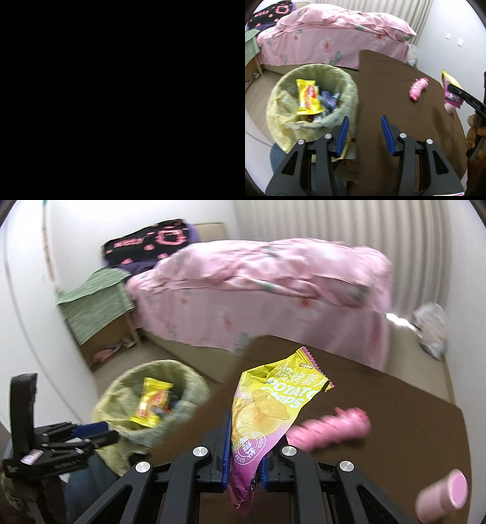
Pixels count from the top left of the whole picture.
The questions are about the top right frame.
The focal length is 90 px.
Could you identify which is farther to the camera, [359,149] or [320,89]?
[320,89]

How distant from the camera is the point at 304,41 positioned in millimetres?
468

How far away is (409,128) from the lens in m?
0.171

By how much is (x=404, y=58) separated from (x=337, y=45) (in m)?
0.423

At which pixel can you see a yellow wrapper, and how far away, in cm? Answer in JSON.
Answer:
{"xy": [309, 96], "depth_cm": 23.4}

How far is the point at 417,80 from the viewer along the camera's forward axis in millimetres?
301

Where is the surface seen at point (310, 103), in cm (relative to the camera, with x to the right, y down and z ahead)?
(-14.8, 1.7, 22.6)

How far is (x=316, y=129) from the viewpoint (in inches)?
5.62

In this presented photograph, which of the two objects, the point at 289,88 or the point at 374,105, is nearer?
the point at 374,105

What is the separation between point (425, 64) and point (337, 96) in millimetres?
1645

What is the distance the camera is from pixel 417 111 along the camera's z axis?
21.3 centimetres

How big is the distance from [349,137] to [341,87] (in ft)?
0.474

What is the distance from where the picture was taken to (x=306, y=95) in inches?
9.01

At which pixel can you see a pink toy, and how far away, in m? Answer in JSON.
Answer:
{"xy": [417, 88], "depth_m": 0.244}

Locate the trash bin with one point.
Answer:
[290, 93]

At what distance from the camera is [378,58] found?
347 millimetres

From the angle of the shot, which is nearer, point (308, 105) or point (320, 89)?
point (308, 105)

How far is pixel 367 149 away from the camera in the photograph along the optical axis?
131mm

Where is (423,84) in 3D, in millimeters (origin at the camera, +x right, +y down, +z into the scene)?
(211, -42, 279)

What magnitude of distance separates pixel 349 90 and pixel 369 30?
0.377 meters
